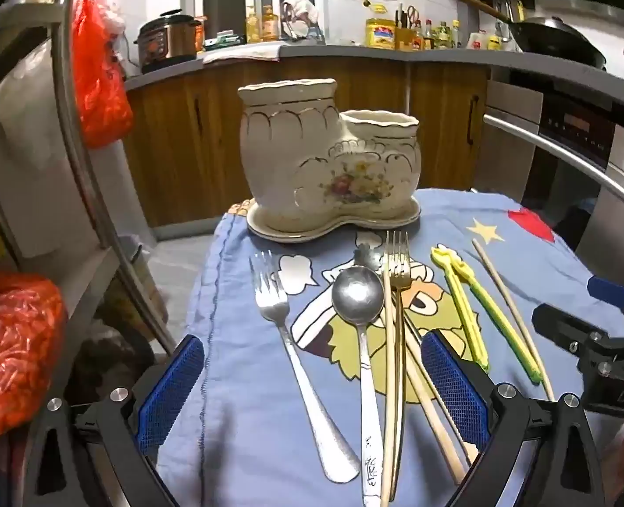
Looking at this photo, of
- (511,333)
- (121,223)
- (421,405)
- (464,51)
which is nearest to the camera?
(421,405)

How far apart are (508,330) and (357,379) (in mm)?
125

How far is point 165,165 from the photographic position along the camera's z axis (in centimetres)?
97.0

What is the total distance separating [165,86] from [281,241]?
0.98 meters

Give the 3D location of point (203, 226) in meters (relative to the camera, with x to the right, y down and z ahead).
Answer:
(-0.507, -0.126, 1.193)

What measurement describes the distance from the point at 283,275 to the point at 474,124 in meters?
0.71

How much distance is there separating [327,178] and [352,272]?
80 mm

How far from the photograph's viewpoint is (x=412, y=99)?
35.48 inches

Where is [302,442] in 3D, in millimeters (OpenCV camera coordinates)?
(-5, 103, 121)

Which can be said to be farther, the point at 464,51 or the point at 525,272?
the point at 464,51

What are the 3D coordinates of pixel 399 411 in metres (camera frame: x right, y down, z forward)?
(0.050, 0.090, 0.130)

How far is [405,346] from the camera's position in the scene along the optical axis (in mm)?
167

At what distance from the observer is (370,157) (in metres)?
0.22

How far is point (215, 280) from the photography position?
0.727 feet

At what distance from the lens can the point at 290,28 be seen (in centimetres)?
94.1

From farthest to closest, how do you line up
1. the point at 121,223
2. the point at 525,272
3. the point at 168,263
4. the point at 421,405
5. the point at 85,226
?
the point at 168,263
the point at 121,223
the point at 85,226
the point at 525,272
the point at 421,405

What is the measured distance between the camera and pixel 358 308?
0.632 ft

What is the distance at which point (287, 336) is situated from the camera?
7.14 inches

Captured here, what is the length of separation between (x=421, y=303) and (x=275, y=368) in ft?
0.40

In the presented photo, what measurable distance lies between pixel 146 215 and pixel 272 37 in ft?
3.88

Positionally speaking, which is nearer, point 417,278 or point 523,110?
point 417,278

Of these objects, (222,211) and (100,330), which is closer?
(100,330)

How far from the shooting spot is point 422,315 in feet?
0.62
